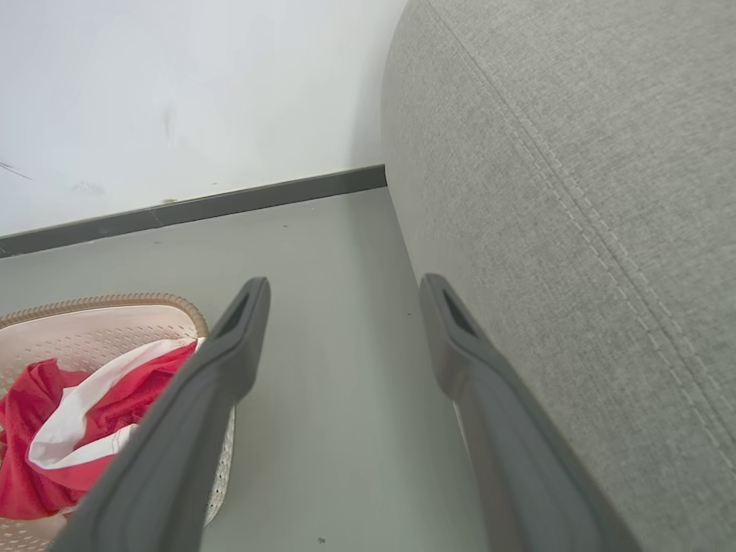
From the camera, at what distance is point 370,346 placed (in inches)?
19.19

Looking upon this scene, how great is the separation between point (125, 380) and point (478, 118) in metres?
0.376

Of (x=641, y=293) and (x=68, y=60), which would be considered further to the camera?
(x=68, y=60)

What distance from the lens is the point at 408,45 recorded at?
30.9 cm

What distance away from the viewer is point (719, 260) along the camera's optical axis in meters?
0.129

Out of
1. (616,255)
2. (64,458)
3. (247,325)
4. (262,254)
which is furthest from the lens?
(262,254)

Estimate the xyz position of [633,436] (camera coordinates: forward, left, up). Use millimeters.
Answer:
(132, -88, -53)

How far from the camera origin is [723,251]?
0.130m

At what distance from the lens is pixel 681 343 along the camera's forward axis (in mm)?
128

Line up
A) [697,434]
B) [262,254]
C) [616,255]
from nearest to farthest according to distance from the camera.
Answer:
[697,434] → [616,255] → [262,254]

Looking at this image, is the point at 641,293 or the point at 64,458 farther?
the point at 64,458

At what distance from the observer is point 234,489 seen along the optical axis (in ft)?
1.300

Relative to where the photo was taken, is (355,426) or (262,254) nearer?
(355,426)

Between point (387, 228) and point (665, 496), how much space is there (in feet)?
1.626

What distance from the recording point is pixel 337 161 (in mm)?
570

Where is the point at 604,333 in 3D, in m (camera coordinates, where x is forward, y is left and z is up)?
(0.146, -0.086, -0.021)

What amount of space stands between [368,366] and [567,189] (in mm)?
348

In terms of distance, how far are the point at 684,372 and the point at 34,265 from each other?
2.687 ft

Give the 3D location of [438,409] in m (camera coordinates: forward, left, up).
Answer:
(0.439, -0.080, -0.152)

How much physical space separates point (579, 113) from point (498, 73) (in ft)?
0.193

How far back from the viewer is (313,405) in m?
0.445

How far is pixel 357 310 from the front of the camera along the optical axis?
0.517 m

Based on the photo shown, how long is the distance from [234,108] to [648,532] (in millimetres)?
524
